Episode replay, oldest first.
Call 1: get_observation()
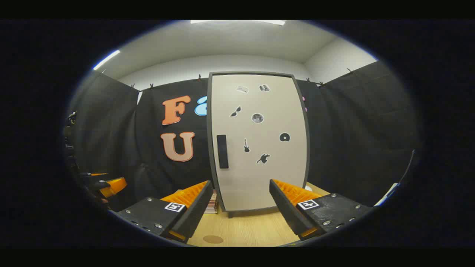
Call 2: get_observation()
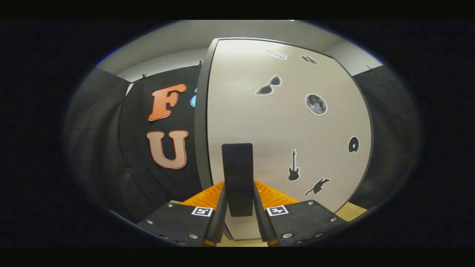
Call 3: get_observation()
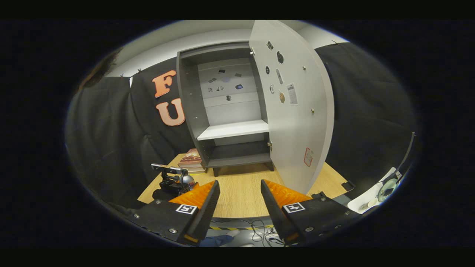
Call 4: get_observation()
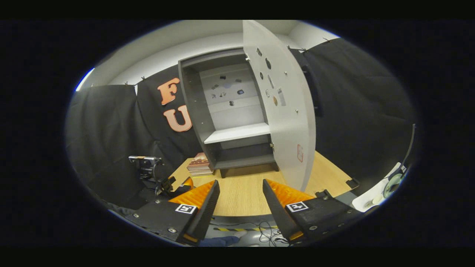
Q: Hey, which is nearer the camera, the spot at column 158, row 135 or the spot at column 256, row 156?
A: the spot at column 256, row 156
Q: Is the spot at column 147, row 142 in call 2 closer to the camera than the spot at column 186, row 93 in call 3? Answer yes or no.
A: no
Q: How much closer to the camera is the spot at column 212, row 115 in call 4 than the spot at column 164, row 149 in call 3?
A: 20.0 cm
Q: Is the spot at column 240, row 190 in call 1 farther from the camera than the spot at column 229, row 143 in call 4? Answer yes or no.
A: no
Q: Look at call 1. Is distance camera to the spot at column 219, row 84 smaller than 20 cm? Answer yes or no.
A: no
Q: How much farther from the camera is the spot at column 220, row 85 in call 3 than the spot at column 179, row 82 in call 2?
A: 16.3 cm
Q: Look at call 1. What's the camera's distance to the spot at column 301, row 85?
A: roughly 100.1 cm
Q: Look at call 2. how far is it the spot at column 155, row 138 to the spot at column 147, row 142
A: roughly 7.4 cm
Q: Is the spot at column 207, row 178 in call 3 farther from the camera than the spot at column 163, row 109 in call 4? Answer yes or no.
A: no
